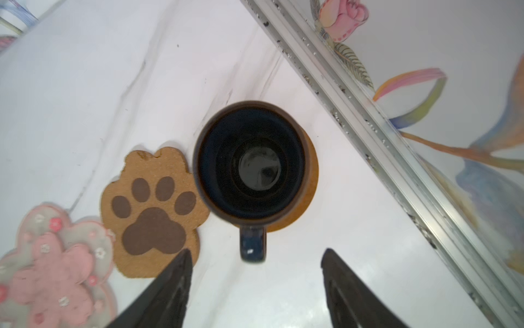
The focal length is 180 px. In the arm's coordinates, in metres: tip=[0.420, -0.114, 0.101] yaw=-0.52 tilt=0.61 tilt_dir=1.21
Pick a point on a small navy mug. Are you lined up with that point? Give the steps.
Small navy mug: pixel (251, 162)
Where the gripper would land if lowered vertically: (254, 252)
Error right in the picture ~ -0.009 m
Error up in the picture ~ 0.055 m
Picture right, in the arm's axes = (cos(yaw), sin(yaw)) = (cos(-0.52), sin(-0.52)) = (0.868, -0.497)
Picture up, in the arm's axes = (-sin(yaw), cos(yaw)) = (0.497, 0.868)
Move = error right * picture right + error up * picture up = -0.009 * (0.868, -0.497) + 0.055 * (0.497, 0.868) = (0.020, 0.052) m
Target = tip + move = (0.420, -0.114) + (0.020, 0.052) = (0.440, -0.062) m
Length of the move = sqrt(0.020**2 + 0.052**2) = 0.056 m
Lined up (within 0.02 m)? 0.056 >= 0.02, so no
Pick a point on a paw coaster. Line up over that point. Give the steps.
Paw coaster: pixel (153, 210)
Where the gripper would land if lowered vertically: (254, 252)
Error right in the picture ~ -0.110 m
Error up in the picture ~ 0.011 m
Picture right, in the arm's axes = (cos(yaw), sin(yaw)) = (cos(-0.52), sin(-0.52)) = (0.868, -0.497)
Picture up, in the arm's axes = (-sin(yaw), cos(yaw)) = (0.497, 0.868)
Move = error right * picture right + error up * picture up = -0.110 * (0.868, -0.497) + 0.011 * (0.497, 0.868) = (-0.090, 0.064) m
Target = tip + move = (0.420, -0.114) + (-0.090, 0.064) = (0.330, -0.050) m
Length of the move = sqrt((-0.090)**2 + 0.064**2) = 0.110 m
Lined up to begin with (within 0.02 m)? 0.110 >= 0.02, so no
